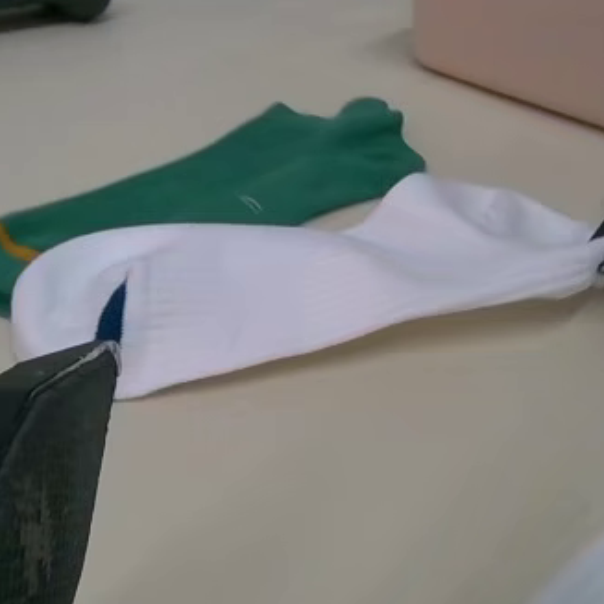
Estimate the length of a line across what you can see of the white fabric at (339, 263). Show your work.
Real span ≈ 20.8 cm
Endpoints: (15, 339), (557, 213)
Span in the image = √((557 − 15)² + (339 − 213)²) = 556 px
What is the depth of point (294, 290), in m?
0.247
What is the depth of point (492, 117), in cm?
40.6
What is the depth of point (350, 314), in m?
0.241
